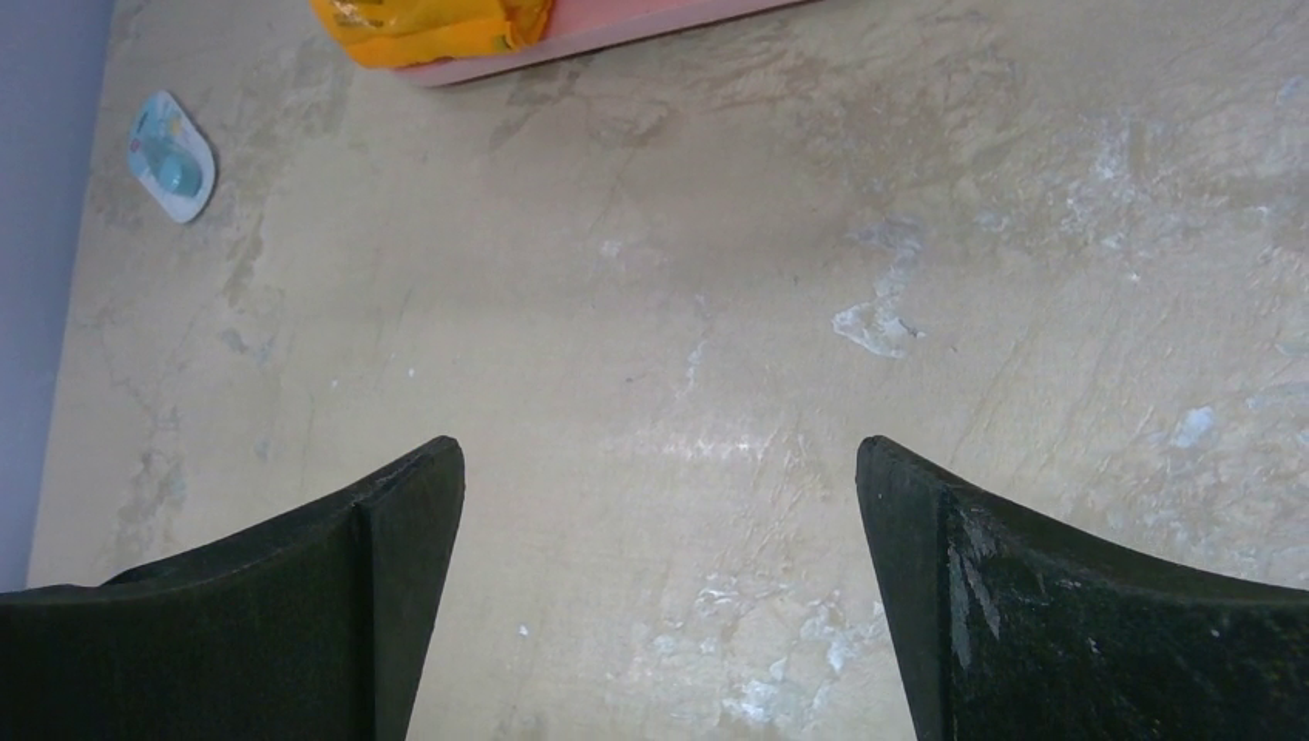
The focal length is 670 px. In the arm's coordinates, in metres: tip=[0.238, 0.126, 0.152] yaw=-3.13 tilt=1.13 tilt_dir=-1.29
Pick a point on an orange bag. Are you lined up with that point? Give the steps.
Orange bag: at (392, 31)
Where the gripper would land if lowered straight down: (836, 470)
Gap right in the picture: about -0.204 m
Gap up in the picture: about 0.228 m
Picture right, in the arm's axes = (cos(yaw), sin(yaw)) = (cos(-3.13), sin(-3.13)) = (-1.000, -0.012)
Picture up, in the arm's axes = (-sin(yaw), cos(yaw)) = (0.012, -1.000)
Move = gap right * picture right + gap up * picture up = -0.204 * (-1.000, -0.012) + 0.228 * (0.012, -1.000) = (0.207, -0.226) m
Goal = tip + move = (0.238, 0.126) + (0.207, -0.226) = (0.445, -0.100) m
Distance to move = sqrt(0.207^2 + (-0.226)^2) = 0.306 m
Lined up (within 0.02 m)? 0.306 >= 0.02, so no
